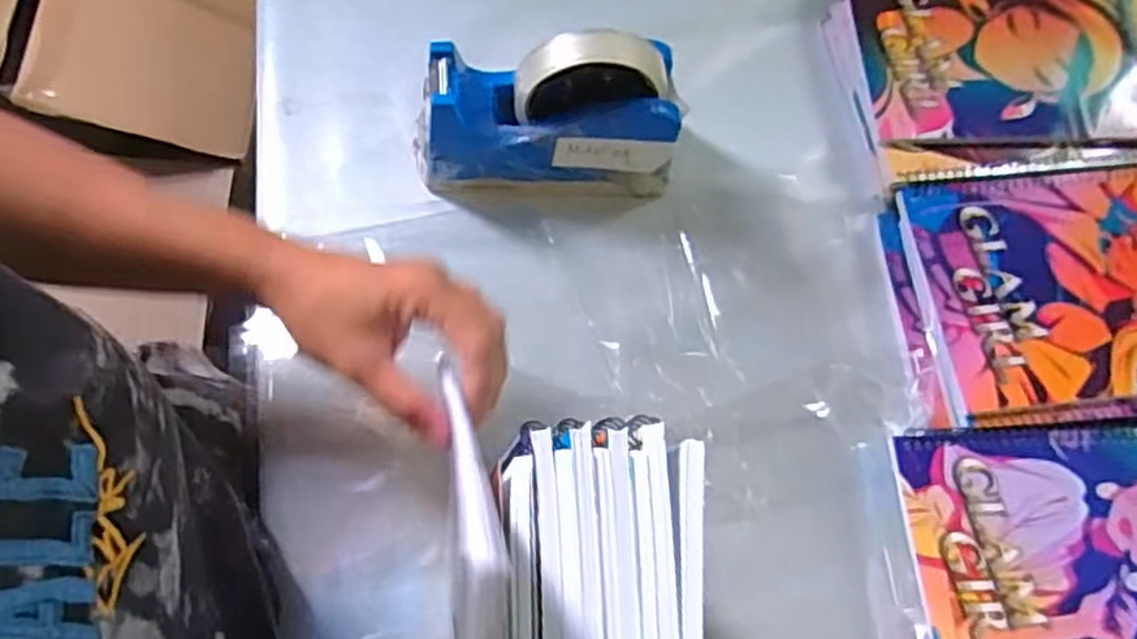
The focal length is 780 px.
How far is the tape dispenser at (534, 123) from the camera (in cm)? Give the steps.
Edge pixels: (420, 112), (684, 113)
Real size ≈ 16.0 cm
Size in pixels = sqrt((684 - 420)^2 + (113 - 112)^2) = 264 px
Distance = focal length * real size / size in pixels = 780 * 16.0 / 264 = 47.3 cm
